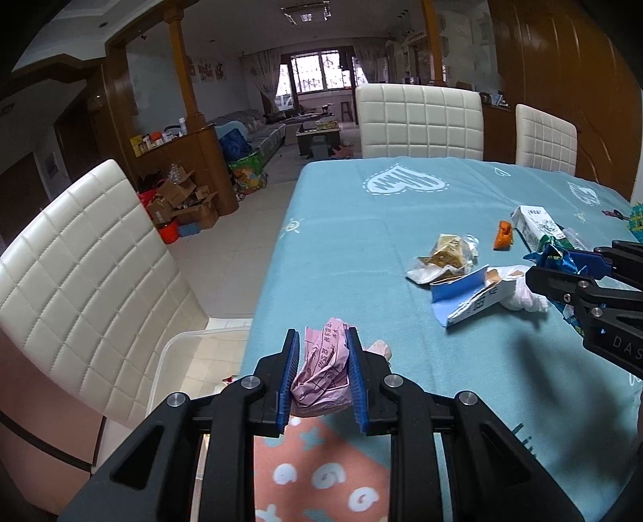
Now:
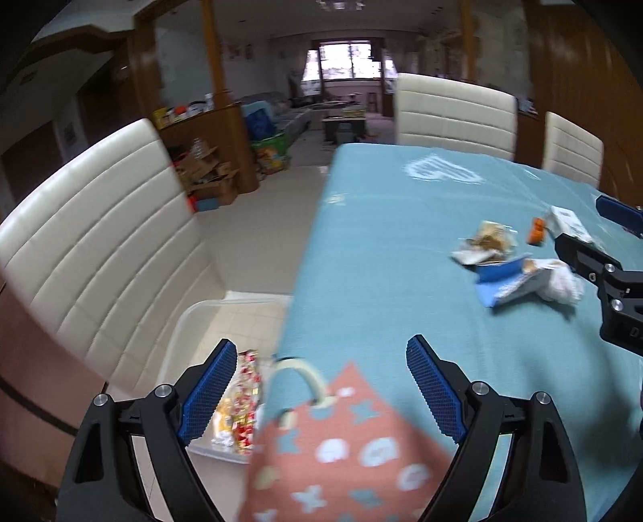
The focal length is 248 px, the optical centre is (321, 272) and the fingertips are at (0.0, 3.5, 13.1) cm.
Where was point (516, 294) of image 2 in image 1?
[474, 310]
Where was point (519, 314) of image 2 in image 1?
[479, 329]
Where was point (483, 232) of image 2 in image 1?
[440, 247]
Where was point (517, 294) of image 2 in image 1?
[475, 310]
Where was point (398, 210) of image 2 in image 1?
[353, 232]
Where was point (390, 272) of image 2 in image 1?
[340, 300]
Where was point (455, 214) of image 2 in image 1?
[414, 228]
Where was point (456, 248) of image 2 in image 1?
[411, 267]
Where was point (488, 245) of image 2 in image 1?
[444, 261]
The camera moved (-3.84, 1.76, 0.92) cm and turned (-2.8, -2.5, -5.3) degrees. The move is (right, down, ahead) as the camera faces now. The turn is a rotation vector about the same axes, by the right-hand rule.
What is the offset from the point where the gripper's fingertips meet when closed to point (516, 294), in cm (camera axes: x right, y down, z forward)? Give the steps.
Match in image 1: (474, 310)
Lens distortion: too large to triangulate
Estimated depth ≈ 17.1 cm
Right of the camera ≈ 17.6 cm
Down from the camera ≈ 2.0 cm
From the fingertips = (right, down, depth) − fingertips = (17.6, 2.0, 17.1) − (0.0, 3.5, 13.1) = (17.6, -1.5, 4.0) cm
Between the fingers? no
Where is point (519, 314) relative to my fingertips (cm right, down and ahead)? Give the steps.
Match in image 1: (479, 329)
Lens distortion: too large to triangulate
Estimated depth ≈ 17.4 cm
Right of the camera ≈ 18.5 cm
Down from the camera ≈ 3.9 cm
From the fingertips = (right, down, depth) − fingertips = (18.5, 3.9, 17.4) − (0.0, 3.5, 13.1) = (18.5, 0.4, 4.3) cm
Between the fingers? no
